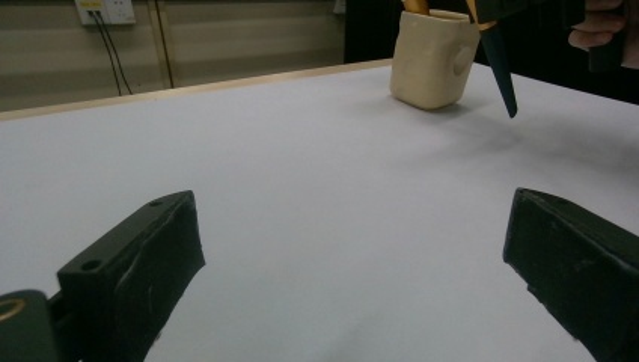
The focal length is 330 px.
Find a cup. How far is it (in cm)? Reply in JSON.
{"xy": [437, 38], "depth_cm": 37.4}
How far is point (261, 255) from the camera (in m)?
0.205
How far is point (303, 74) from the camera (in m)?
0.534
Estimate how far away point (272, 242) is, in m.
0.215
